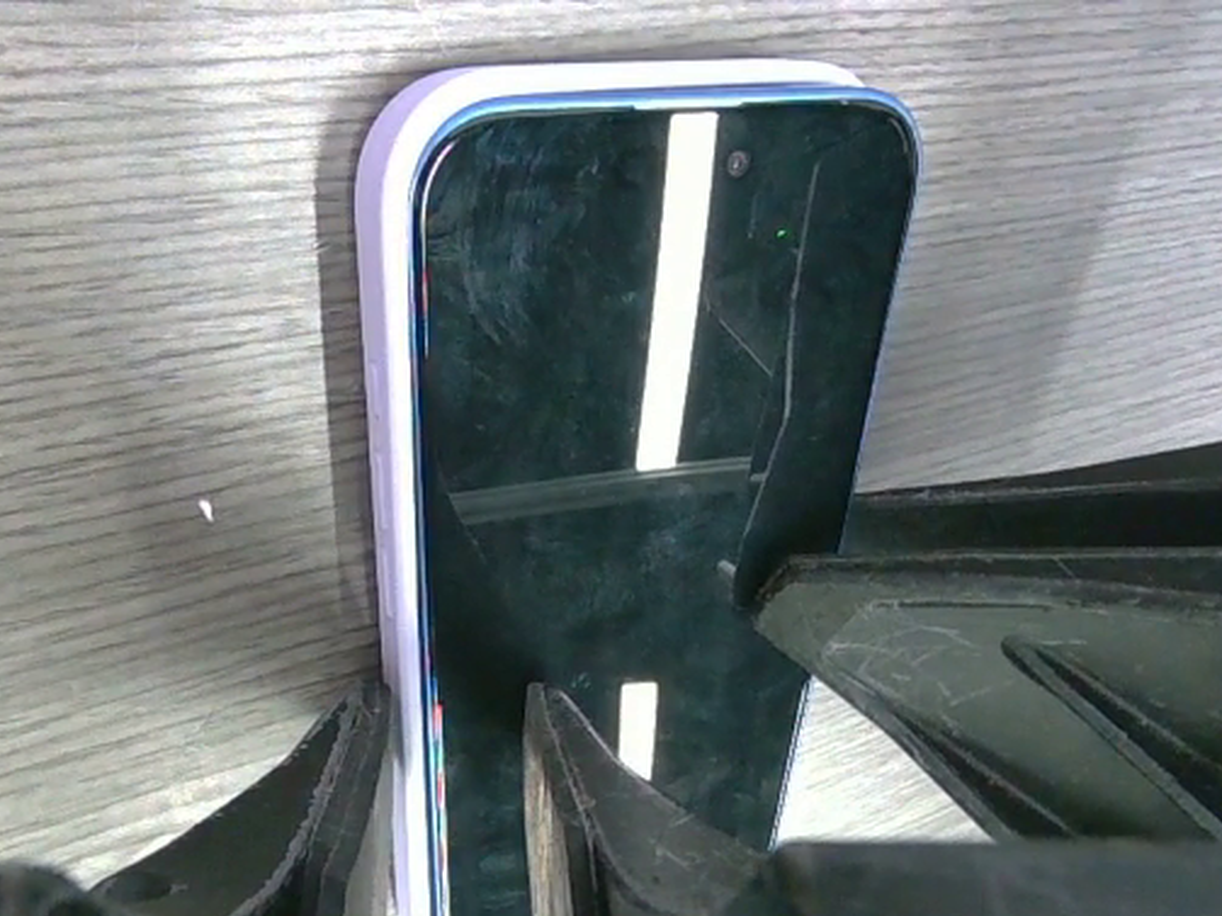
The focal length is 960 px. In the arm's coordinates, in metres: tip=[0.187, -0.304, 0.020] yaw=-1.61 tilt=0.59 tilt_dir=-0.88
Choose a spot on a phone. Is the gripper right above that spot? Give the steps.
Phone: pixel (630, 266)
Spot straight below the gripper: (457, 705)
Gap right in the picture ≈ 0.020 m
Gap up in the picture ≈ 0.066 m
Picture right, in the arm's axes = (cos(yaw), sin(yaw)) = (cos(-1.61), sin(-1.61)) = (-0.039, -0.999)
Picture up, in the arm's axes = (-sin(yaw), cos(yaw)) = (0.999, -0.039)
Move = gap right × picture right + gap up × picture up = 0.020 × (-0.039, -0.999) + 0.066 × (0.999, -0.039) = (0.065, -0.023) m
New position = tip + move = (0.187, -0.304) + (0.065, -0.023) = (0.252, -0.327) m
Distance to move = √(0.065² + (-0.023)²) = 0.069 m
Lined up (within 0.02 m)? 0.069 ≥ 0.02, so no
